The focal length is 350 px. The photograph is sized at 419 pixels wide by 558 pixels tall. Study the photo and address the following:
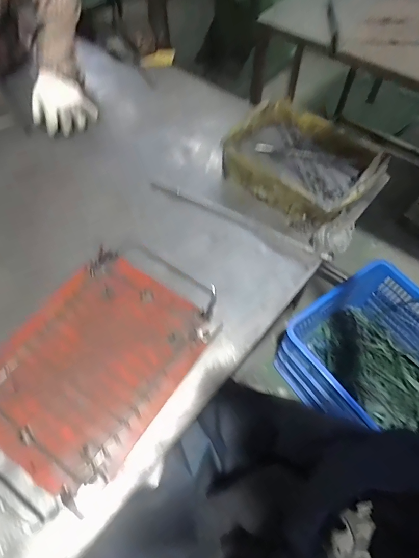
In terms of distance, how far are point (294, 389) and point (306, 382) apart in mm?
144

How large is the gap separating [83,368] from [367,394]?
89.2cm

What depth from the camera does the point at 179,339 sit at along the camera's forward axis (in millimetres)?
520

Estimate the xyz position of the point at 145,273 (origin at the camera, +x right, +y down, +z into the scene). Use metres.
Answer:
(-0.102, -0.009, 0.566)

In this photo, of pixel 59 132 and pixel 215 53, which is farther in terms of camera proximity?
pixel 215 53

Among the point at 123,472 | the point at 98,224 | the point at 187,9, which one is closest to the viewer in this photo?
the point at 123,472

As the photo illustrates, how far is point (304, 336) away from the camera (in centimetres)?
124.8

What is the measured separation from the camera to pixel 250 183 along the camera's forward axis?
650mm

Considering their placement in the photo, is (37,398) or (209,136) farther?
(209,136)

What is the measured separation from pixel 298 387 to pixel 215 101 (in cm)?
85.5

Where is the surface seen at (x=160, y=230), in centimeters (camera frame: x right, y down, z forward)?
(-8.8, -8.7, 64.2)

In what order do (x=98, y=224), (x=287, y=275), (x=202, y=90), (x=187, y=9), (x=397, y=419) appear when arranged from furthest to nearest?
(x=187, y=9), (x=397, y=419), (x=202, y=90), (x=98, y=224), (x=287, y=275)

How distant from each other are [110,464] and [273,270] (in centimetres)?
37.3

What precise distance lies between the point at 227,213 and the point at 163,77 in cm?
45.9

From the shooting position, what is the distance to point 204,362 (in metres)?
0.516

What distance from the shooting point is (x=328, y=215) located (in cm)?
57.1

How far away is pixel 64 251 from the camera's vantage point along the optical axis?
64.2cm

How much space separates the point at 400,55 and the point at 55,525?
3.696 feet

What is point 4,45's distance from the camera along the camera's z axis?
0.803 metres

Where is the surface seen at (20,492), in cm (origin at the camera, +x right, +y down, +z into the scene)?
(-23.4, 26.4, 43.8)

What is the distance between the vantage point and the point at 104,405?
18.81 inches

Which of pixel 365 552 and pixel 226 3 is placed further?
pixel 226 3

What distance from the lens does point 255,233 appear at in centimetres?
62.2
